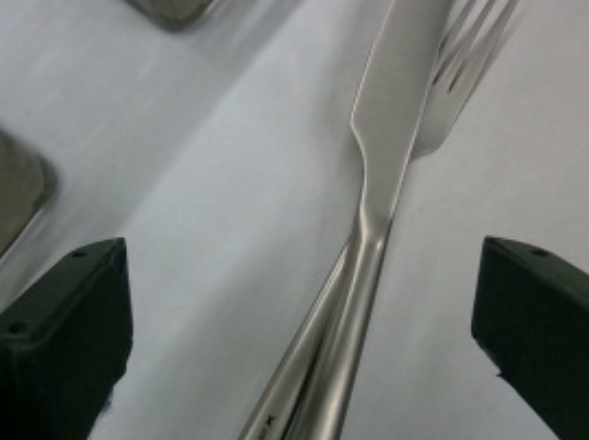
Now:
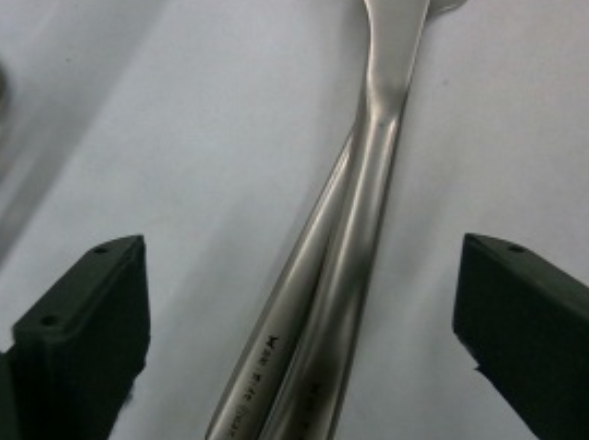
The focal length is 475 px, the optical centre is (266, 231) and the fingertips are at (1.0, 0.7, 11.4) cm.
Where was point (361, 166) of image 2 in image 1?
[352, 278]
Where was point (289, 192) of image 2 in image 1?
[290, 292]
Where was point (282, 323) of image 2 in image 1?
[280, 402]
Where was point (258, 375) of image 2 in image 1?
out of view
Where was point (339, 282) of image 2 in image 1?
[335, 354]
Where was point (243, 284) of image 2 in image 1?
[247, 367]
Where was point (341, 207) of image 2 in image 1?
[334, 309]
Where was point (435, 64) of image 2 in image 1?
[414, 197]
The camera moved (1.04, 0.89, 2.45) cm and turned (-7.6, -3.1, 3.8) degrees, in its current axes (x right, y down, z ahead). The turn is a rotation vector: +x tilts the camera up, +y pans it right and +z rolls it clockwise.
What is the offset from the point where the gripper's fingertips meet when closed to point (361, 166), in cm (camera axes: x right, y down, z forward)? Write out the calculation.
Match in image 1: (352, 278)
Lens distortion: small
With the camera's turn undone = (352, 278) rotated by (7.6, 3.1, -3.8) degrees = (379, 208)
Parallax in y = 208 - 166 = 42 px
Pixels from centre = 208 - 231 = -23 px
Depth = (focal length * move down - pixels from centre * move ahead) / parallax = (475 * 0.89 - (-23) * 2.45) / 42 = (422.75 - (-56.35)) / 42 = 479.1 / 42 = 11.4 cm
Right of the camera = (x - centre x) * depth / focal length = (361 - 266) * 11.4 / 475 = 2.3 cm
Down from the camera = (y - centre y) * depth / focal length = (166 - 231) * 11.4 / 475 = -1.6 cm
From the fingertips = (right, down, depth) - fingertips = (2.3, -1.6, 11.4) - (1.0, 0.7, 11.4) = (1.3, -2.3, 0.0) cm
Between the fingers? no
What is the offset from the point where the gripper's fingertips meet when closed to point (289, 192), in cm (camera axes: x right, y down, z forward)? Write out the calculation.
Match in image 1: (290, 292)
Lens distortion: small
With the camera's turn undone = (290, 292) rotated by (7.6, 3.1, -3.8) degrees = (317, 226)
Parallax in y = 226 - 192 = 34 px
Pixels from centre = 226 - 231 = -5 px
Depth = (focal length * move down - pixels from centre * move ahead) / parallax = (475 * 0.89 - (-5) * 2.45) / 34 = (422.75 - (-12.25)) / 34 = 435 / 34 = 12.8 cm
Right of the camera = (x - centre x) * depth / focal length = (289 - 266) * 12.8 / 475 = 0.6 cm
Down from the camera = (y - centre y) * depth / focal length = (192 - 231) * 12.8 / 475 = -1.1 cm
From the fingertips = (right, down, depth) - fingertips = (0.6, -1.1, 12.8) - (1.0, 0.7, 11.4) = (-0.4, -1.8, 1.4) cm
Between the fingers? no
